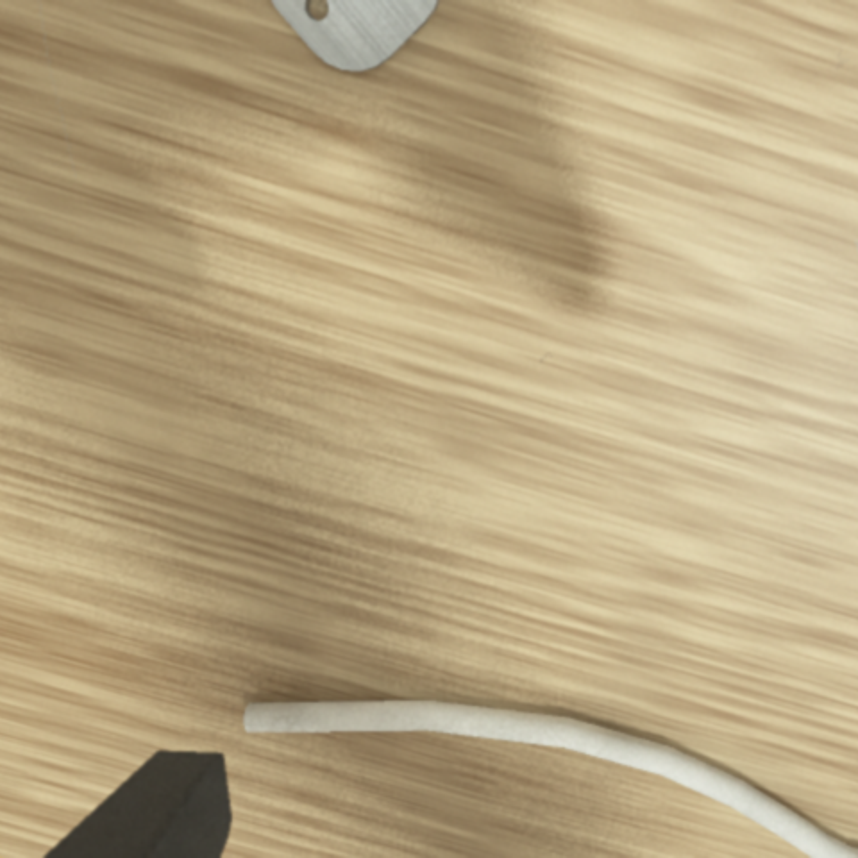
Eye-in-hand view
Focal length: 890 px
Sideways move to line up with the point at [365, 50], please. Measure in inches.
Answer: Roughly 1.3 inches to the left.
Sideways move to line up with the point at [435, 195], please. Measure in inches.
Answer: Roughly 0.9 inches to the left.
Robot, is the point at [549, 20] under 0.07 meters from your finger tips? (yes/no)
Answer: No.
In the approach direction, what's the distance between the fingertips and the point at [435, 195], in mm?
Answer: Approximately 93 millimeters.
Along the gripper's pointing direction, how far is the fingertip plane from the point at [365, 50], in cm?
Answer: 8.9 centimeters forward.
